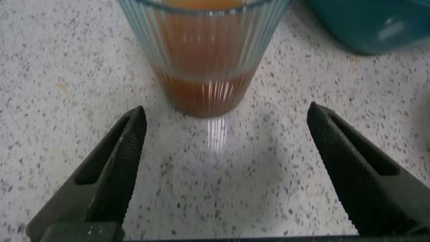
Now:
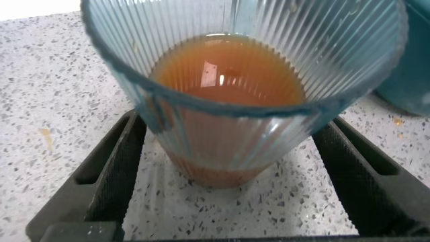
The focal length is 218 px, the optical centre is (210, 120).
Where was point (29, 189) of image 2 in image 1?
[58, 128]
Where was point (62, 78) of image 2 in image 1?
[68, 42]
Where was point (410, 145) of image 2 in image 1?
[362, 78]
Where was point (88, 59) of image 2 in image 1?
[88, 24]
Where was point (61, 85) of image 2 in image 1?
[68, 48]
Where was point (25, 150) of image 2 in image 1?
[48, 100]
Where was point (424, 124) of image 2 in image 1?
[374, 61]
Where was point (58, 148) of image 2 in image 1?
[74, 97]
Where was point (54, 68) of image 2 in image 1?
[59, 33]
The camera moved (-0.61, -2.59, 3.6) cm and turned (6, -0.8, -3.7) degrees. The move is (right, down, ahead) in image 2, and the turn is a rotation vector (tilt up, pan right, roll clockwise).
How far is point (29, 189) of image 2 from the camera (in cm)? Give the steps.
In image 1: (58, 128)
Lens distortion: small
Without the rotation = (58, 128) rotated by (-6, 0.8, 3.7) degrees = (61, 141)
Parallax in y = 141 - 189 = -48 px
Pixels from centre = 141 - 120 = 21 px
Depth = (focal length * move down - pixels from centre * move ahead) / parallax = (218 * (-2.59) - 21 * 3.6) / (-48) = (-564.62 - 75.6) / (-48) = -640.22 / (-48) = 13.3 cm
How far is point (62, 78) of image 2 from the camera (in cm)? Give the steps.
In image 1: (68, 42)
Lens distortion: small
Without the rotation = (68, 42) rotated by (-6, 0.8, 3.7) degrees = (81, 59)
Parallax in x = 81 - 62 = 19 px
Pixels from centre = 81 - 210 = -129 px
Depth = (focal length * move right - pixels from centre * move ahead) / parallax = (218 * (-0.61) - (-129) * 3.6) / 19 = (-132.98 - (-464.4)) / 19 = 331.42 / 19 = 17.4 cm
